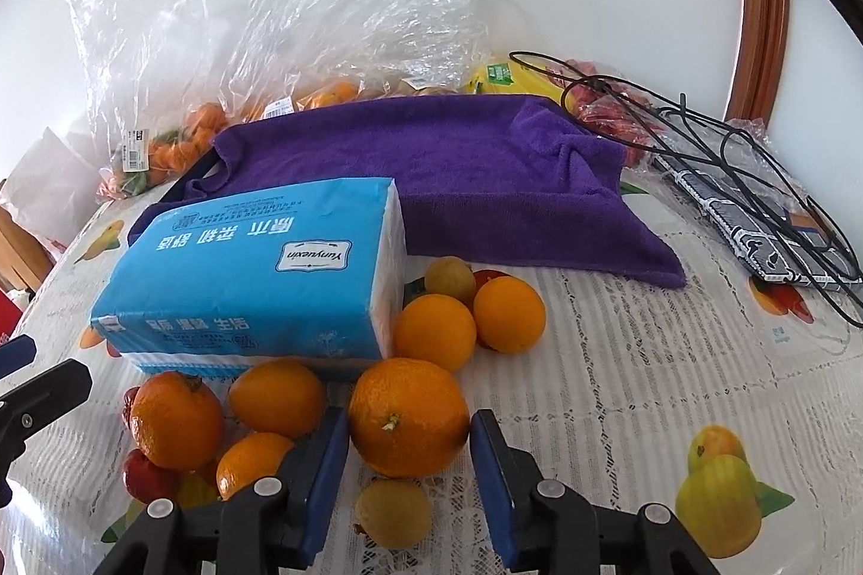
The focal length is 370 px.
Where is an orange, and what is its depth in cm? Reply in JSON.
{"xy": [407, 405], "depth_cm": 11.3}
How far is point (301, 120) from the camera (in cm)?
33.3
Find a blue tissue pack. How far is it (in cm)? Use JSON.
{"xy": [228, 284], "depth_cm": 12.9}
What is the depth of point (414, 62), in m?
0.32
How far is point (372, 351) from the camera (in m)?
0.14
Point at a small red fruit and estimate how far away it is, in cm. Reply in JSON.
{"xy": [145, 481], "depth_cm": 11.8}
